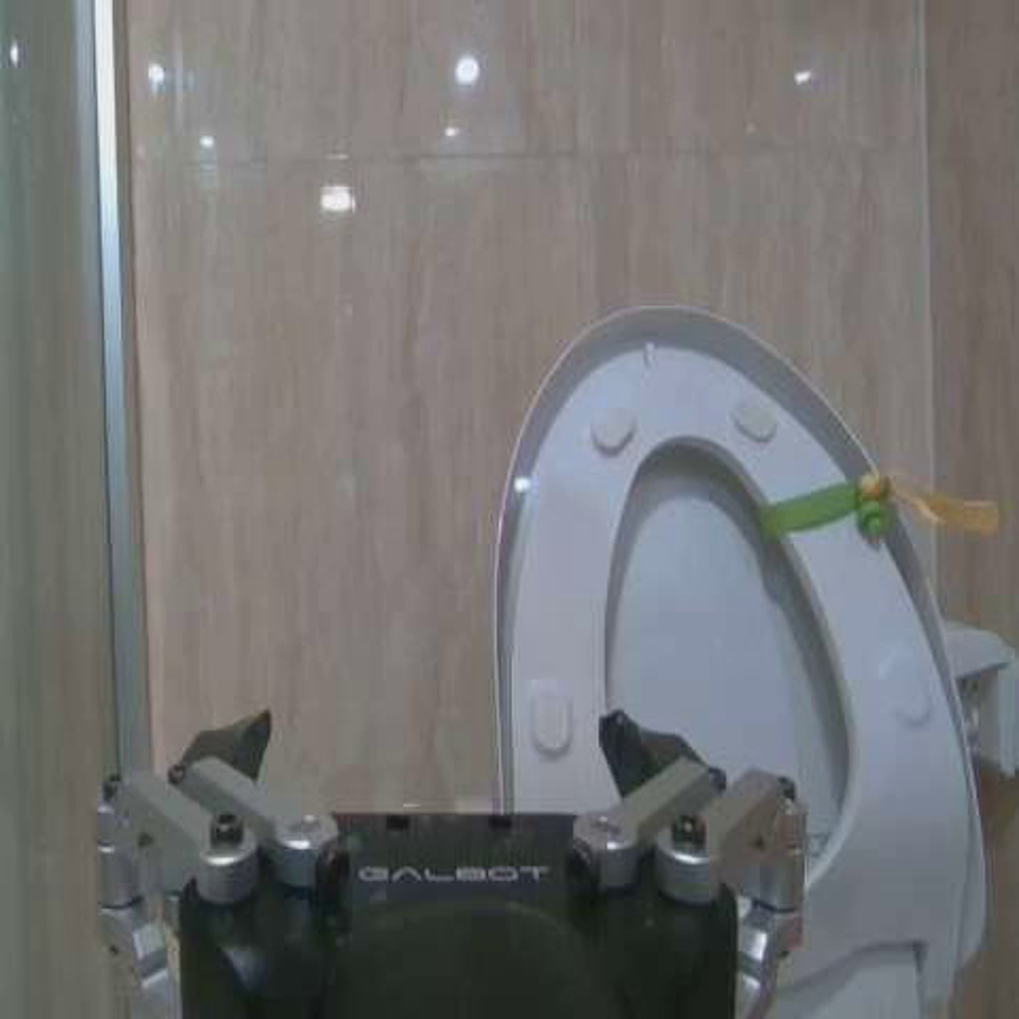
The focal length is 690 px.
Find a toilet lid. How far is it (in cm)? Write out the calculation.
Location: (788, 652)
Endpoints: (500, 658), (939, 645)
Size in the image = √((939 − 500)² + (658 − 645)²) = 439 px
Physical size ≈ 36.6 cm
Distance = focal length × physical size / size in the image = 690 × 36.6 / 439 = 57.5 cm
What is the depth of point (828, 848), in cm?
56.7
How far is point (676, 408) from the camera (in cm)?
63.0
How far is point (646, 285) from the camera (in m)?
0.925
